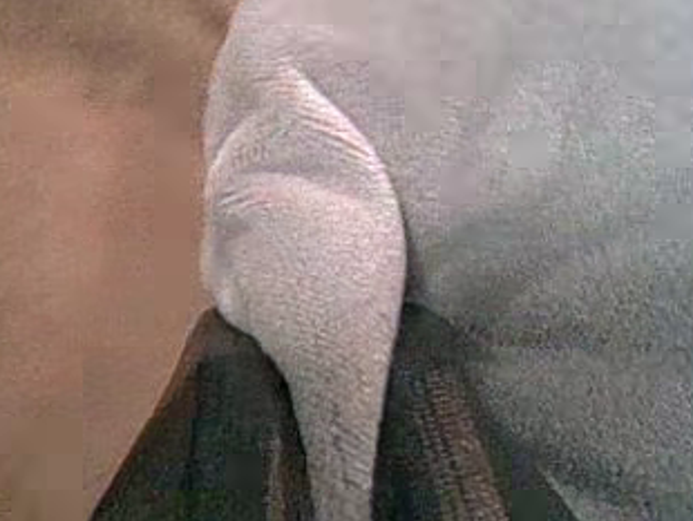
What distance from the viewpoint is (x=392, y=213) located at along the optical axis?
0.09 meters

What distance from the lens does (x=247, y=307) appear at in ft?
0.27

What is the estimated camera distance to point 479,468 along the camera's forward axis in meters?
0.07

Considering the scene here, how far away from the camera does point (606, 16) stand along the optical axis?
0.335ft

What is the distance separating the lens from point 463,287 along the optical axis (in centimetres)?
9.2

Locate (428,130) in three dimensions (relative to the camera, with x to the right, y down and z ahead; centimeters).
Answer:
(0.8, -1.3, 9.8)

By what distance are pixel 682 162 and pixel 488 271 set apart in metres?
0.02

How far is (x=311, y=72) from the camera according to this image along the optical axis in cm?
10.3

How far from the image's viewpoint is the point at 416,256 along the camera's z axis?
0.303 feet

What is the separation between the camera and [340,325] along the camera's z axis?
77 mm

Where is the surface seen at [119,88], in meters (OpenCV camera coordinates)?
(-0.091, -0.068, 0.361)

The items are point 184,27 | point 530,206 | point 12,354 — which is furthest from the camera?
point 184,27

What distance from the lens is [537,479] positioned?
6.9 cm

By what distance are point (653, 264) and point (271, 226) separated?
0.04 m

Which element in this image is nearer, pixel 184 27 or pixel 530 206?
pixel 530 206

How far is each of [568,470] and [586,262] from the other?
1.9cm

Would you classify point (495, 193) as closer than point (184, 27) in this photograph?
Yes

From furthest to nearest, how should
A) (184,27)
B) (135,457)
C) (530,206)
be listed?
(184,27) → (530,206) → (135,457)

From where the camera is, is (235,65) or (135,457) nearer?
(135,457)

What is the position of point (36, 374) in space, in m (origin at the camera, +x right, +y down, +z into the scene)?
(-0.101, 0.038, 0.293)

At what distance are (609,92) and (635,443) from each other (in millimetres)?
36

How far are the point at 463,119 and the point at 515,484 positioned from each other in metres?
0.04
